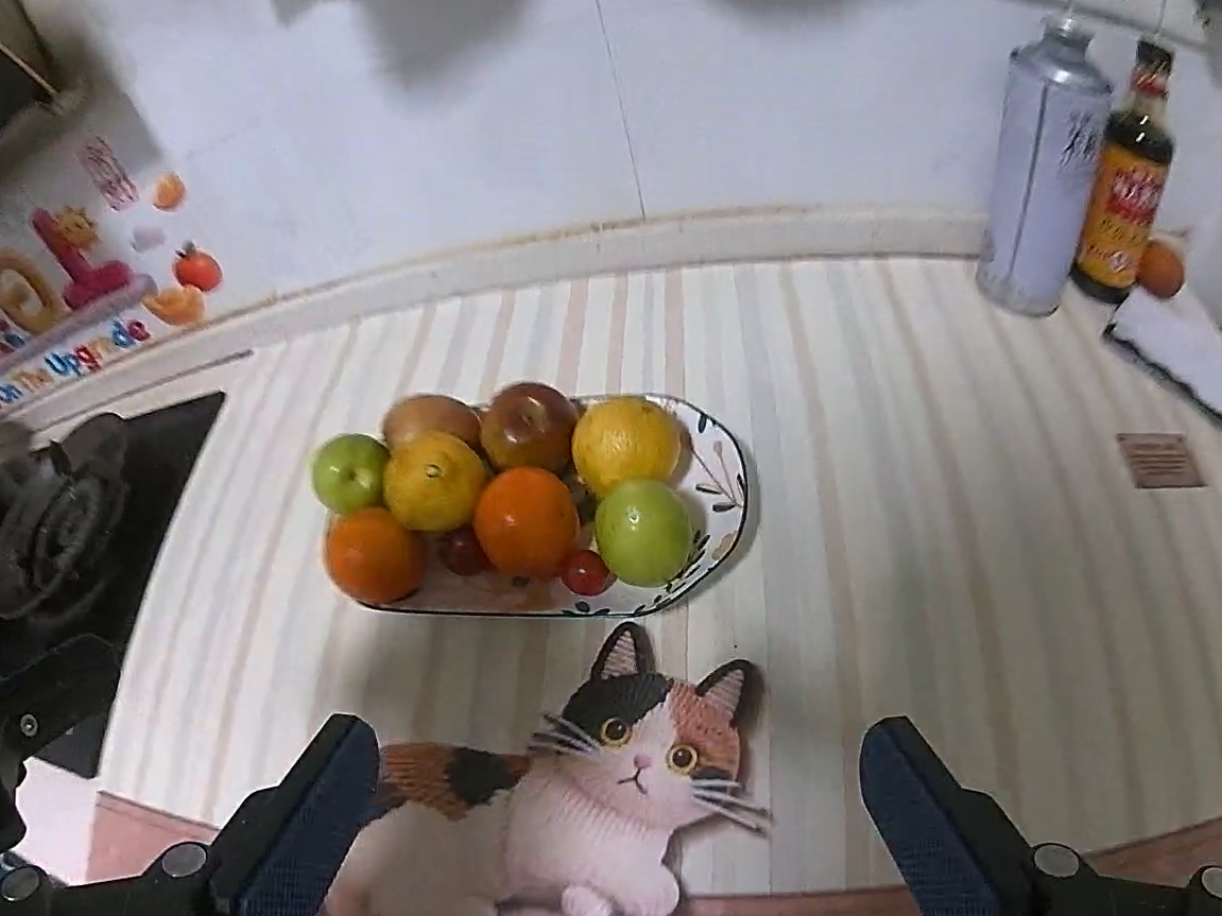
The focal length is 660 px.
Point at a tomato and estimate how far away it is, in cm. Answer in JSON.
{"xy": [588, 575], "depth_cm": 36.4}
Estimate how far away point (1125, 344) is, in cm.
39.6
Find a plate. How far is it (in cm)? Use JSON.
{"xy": [712, 480], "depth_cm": 39.3}
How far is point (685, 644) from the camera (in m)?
0.361
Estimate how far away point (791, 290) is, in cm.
49.2
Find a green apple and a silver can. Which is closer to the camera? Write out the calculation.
Green apple: pixel (641, 528), depth ≈ 33.5 cm
Silver can: pixel (1054, 97), depth ≈ 27.9 cm
Depths: 27.9 < 33.5
Answer: silver can
